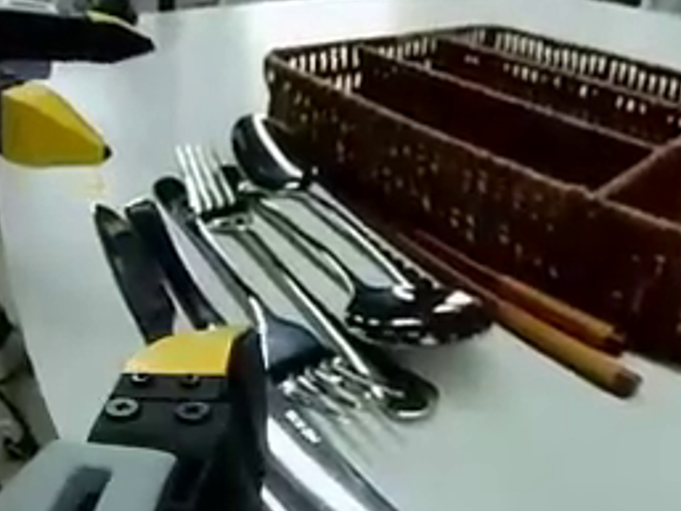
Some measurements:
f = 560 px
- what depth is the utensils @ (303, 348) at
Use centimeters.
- 21.0 centimetres
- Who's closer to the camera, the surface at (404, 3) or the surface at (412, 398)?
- the surface at (412, 398)
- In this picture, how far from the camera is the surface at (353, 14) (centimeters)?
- 78.9 centimetres
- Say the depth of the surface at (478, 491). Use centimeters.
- 15.5 centimetres
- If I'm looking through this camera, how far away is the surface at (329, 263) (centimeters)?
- 25.8 centimetres
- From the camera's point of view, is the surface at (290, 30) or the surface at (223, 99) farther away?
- the surface at (290, 30)
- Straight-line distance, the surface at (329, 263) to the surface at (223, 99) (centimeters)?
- 24.5 centimetres
